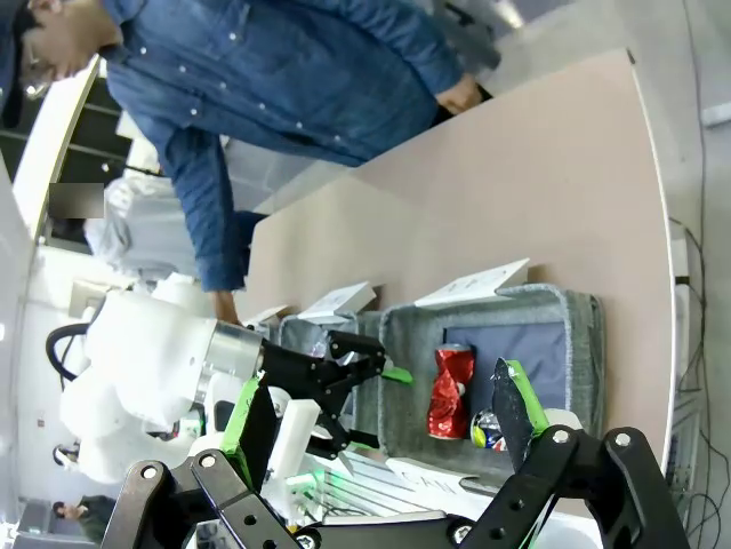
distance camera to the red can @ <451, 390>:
542 millimeters
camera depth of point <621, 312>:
411 millimeters
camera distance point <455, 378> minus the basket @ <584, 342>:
158 millimeters
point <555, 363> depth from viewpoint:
462 millimeters
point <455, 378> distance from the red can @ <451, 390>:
18 millimeters
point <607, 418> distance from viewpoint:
401 millimeters
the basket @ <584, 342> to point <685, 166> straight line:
1105 millimeters
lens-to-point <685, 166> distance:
1017 millimeters
